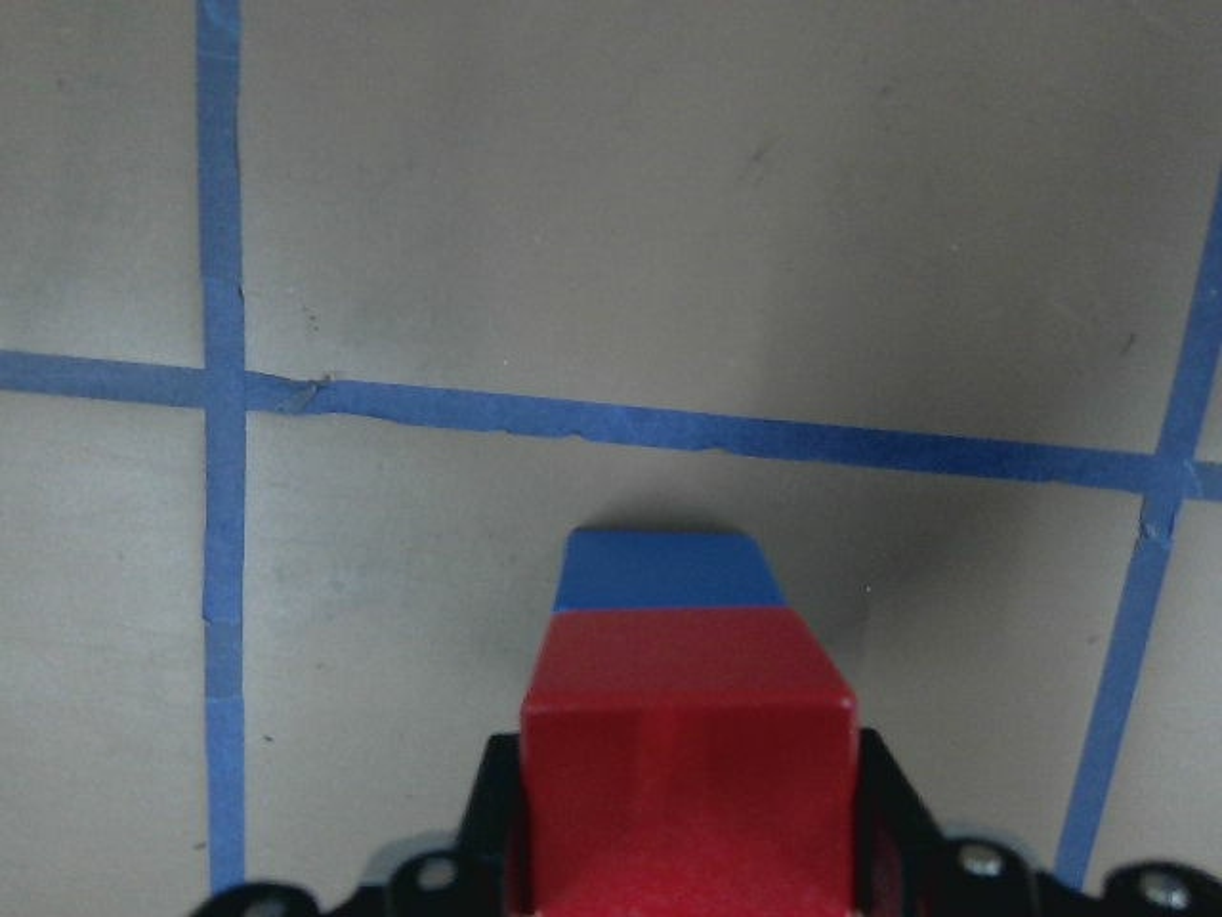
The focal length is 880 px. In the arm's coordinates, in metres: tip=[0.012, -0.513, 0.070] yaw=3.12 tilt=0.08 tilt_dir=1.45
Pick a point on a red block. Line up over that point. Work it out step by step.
Red block: at (688, 734)
Going straight down, the gripper lands at: (682, 784)
Gap right in the picture ≈ 0.000 m
Gap up in the picture ≈ 0.020 m
Picture right, in the arm's axes = (cos(yaw), sin(yaw)) = (cos(3.12), sin(3.12)) = (-1.000, 0.022)
Picture up, in the arm's axes = (-sin(yaw), cos(yaw)) = (-0.022, -1.000)
Move = gap right * picture right + gap up * picture up = 0.000 * (-1.000, 0.022) + 0.020 * (-0.022, -1.000) = (0.000, -0.020) m
Target = tip + move = (0.012, -0.513) + (0.000, -0.020) = (0.012, -0.533) m
Length of the move = sqrt(0.000^2 + (-0.020)^2) = 0.02000 m
Already lined up (within 0.02 m)? 0.02000 >= 0.02, so no
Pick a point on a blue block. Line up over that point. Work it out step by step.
Blue block: at (667, 570)
Going straight down, the gripper lands at: (682, 784)
Gap right in the picture ≈ -0.001 m
Gap up in the picture ≈ 0.026 m
Picture right, in the arm's axes = (cos(yaw), sin(yaw)) = (cos(3.12), sin(3.12)) = (-1.000, 0.022)
Picture up, in the arm's axes = (-sin(yaw), cos(yaw)) = (-0.022, -1.000)
Move = gap right * picture right + gap up * picture up = -0.001 * (-1.000, 0.022) + 0.026 * (-0.022, -1.000) = (0.000, -0.026) m
Target = tip + move = (0.012, -0.513) + (0.000, -0.026) = (0.012, -0.539) m
Length of the move = sqrt(0.000^2 + (-0.026)^2) = 0.026 m
Already lined up (within 0.02 m)? 0.026 >= 0.02, so no
